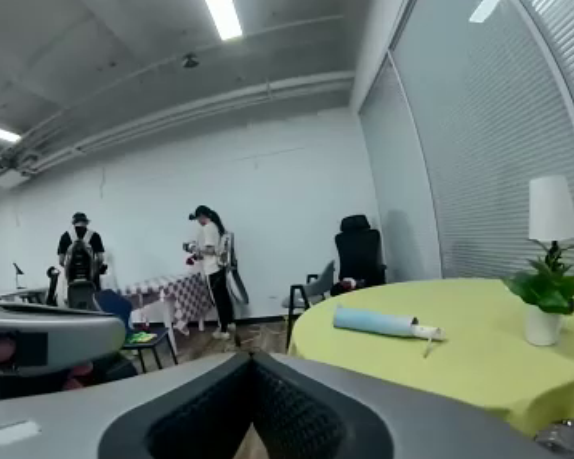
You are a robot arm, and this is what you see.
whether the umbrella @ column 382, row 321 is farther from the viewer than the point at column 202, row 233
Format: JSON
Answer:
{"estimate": false}
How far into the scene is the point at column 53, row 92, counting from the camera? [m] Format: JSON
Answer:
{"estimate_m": 2.301}
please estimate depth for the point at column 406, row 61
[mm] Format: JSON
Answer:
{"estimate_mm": 1448}
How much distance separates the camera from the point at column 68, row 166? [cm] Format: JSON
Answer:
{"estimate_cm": 311.7}
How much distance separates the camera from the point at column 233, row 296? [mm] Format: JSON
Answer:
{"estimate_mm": 2914}
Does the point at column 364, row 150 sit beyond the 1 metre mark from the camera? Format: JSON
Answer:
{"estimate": true}
